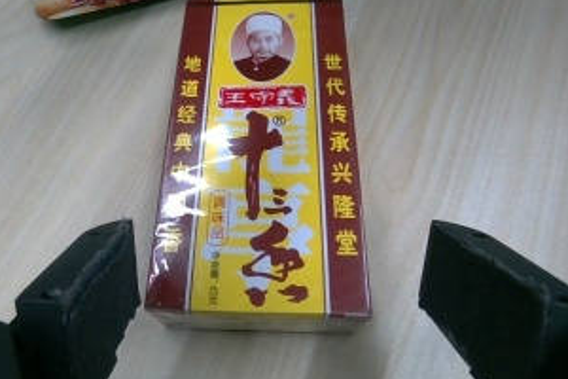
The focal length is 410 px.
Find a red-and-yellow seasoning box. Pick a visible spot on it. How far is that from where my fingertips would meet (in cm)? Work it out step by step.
Where the fingertips would meet: pixel (279, 247), depth ≈ 11.4 cm
Red-and-yellow seasoning box: pixel (260, 262), depth ≈ 10.9 cm
Ahead = object depth - fingertip depth = 10.9 - 11.4 = -0.5 cm
Right of the fingertips ≈ -0.5 cm
Down from the fingertips ≈ 0.4 cm
Distance = √(ahead² + right² + down²) = √((-0.5)² + (-0.5)² + 0.4²) = 0.8 cm
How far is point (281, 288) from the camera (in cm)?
10.6
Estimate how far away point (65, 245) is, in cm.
14.0
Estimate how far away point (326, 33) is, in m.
0.142
